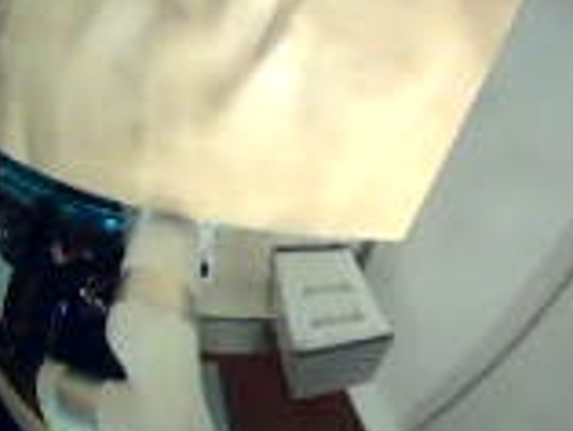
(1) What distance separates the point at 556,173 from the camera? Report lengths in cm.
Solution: 45.3cm.
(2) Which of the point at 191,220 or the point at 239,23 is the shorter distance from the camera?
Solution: The point at 239,23.
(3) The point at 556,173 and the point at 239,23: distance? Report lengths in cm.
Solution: 75.7cm.
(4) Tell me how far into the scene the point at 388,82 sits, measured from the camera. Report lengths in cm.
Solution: 27.1cm.
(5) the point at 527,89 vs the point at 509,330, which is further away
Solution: The point at 509,330.
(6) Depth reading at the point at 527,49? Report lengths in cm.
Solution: 47.8cm.
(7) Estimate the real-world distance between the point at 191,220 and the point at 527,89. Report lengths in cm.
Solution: 86.2cm.
